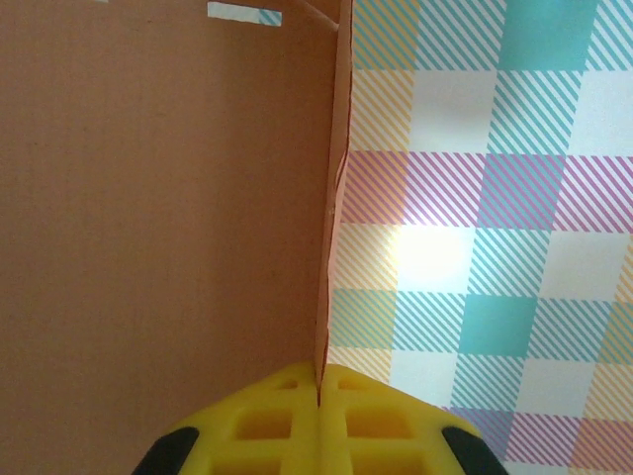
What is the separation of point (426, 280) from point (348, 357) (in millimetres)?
153

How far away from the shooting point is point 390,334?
522 mm

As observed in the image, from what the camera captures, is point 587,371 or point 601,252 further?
point 587,371

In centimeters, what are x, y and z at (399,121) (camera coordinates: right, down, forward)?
(9.9, -13.3, 44.0)

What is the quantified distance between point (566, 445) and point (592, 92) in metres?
0.473

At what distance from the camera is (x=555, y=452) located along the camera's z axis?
0.551m

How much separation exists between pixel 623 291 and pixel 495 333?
0.518ft

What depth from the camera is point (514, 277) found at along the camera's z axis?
48.0 cm

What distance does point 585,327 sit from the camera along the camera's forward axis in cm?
49.0

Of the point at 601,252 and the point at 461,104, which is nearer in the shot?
the point at 461,104

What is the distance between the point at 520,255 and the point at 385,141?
218 mm

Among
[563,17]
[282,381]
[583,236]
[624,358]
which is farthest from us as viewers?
[624,358]

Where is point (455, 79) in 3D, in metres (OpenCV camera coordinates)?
(0.157, -0.174, 0.421)

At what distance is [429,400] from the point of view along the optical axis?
21.51 inches

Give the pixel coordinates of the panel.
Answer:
[149,248]

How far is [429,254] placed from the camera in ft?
1.584

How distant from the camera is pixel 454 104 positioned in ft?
1.407

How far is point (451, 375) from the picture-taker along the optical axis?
1.741 feet
